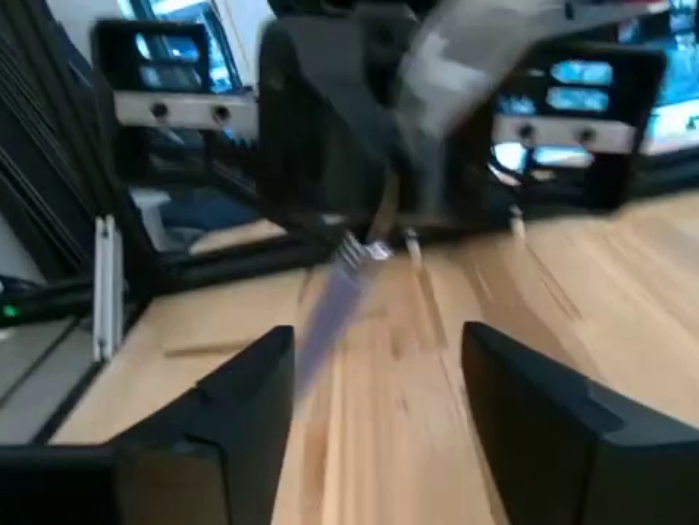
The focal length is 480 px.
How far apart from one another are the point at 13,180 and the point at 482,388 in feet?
10.10

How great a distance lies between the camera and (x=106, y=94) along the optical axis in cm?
15.4

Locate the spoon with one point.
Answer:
(341,297)

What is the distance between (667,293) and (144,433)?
39.2 cm

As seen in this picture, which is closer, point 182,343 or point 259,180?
point 259,180

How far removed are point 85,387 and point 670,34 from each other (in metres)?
2.31

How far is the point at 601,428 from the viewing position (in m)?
0.06

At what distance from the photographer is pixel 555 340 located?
13.24 inches

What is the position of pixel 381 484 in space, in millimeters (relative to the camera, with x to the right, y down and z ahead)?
(17, 123, 264)

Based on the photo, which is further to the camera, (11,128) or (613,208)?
(11,128)

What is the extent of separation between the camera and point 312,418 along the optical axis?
1.054ft

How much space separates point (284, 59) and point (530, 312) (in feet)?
0.97

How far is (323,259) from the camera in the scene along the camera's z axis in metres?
0.53

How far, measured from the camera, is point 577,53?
158mm

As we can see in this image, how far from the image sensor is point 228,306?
49.4cm

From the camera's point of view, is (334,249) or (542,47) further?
(334,249)

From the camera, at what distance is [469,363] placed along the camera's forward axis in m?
0.10

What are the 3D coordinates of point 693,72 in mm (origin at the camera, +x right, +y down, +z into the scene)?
(2051, -1130, 2887)
